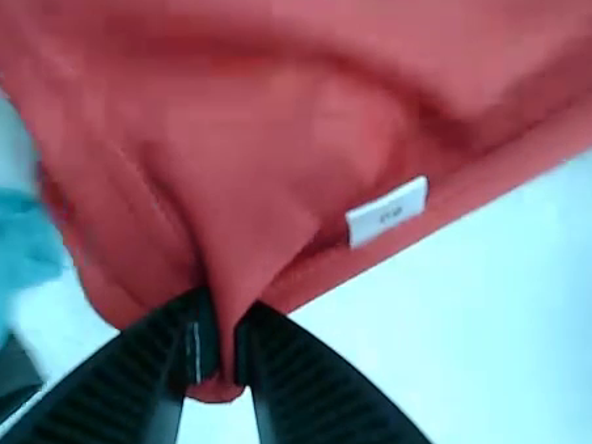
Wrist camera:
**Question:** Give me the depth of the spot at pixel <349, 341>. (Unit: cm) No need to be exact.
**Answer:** 22

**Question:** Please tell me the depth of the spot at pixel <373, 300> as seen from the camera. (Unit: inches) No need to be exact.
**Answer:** 9

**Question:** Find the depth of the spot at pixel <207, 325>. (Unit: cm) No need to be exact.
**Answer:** 13

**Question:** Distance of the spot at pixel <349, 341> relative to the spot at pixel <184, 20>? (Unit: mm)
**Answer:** 126

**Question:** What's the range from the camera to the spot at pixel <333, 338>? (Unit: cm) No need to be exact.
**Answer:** 22

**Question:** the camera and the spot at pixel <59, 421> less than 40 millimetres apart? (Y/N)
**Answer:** N

